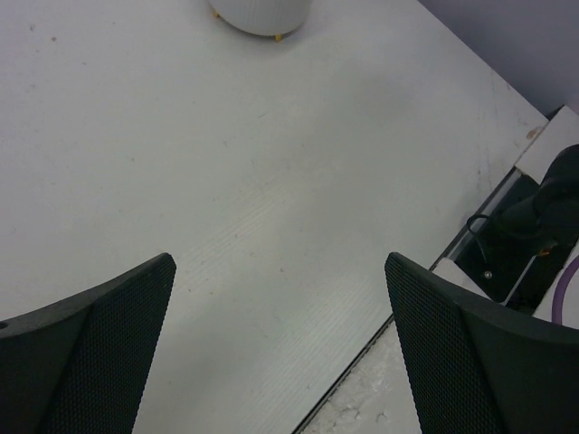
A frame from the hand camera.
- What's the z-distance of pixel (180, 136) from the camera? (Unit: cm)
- Roughly 39.6 centimeters from the viewpoint.
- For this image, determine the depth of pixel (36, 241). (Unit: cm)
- Its depth is about 32.0 centimeters.
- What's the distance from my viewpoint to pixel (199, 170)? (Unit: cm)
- The depth is 38.7 centimeters.
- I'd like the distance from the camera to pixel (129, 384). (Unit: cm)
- Looks like 11.0 centimeters.
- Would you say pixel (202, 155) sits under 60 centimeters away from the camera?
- yes
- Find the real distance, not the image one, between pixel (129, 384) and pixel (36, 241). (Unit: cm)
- 28.2 centimeters
